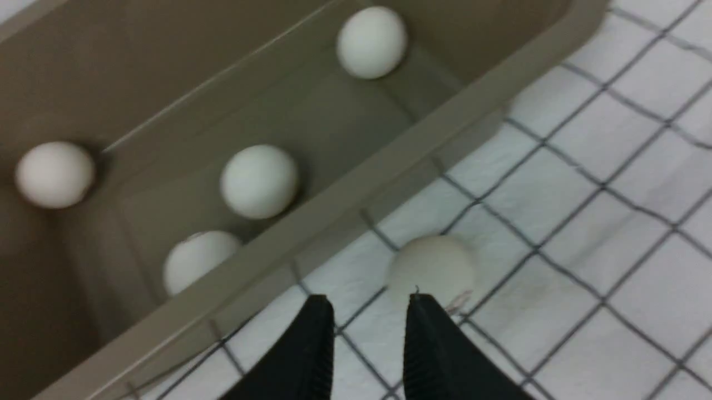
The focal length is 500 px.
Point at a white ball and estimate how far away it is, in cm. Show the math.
Pixel: (371, 42)
Edge pixels: (337, 42), (406, 42)
Apparent size = 406 - 337 = 69 px
True size ≈ 4.1 cm
Depth = focal length * true size / apparent size = 500 * 4.1 / 69 = 29.7 cm
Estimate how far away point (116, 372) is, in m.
0.168
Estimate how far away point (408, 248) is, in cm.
25.6
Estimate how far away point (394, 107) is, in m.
0.295
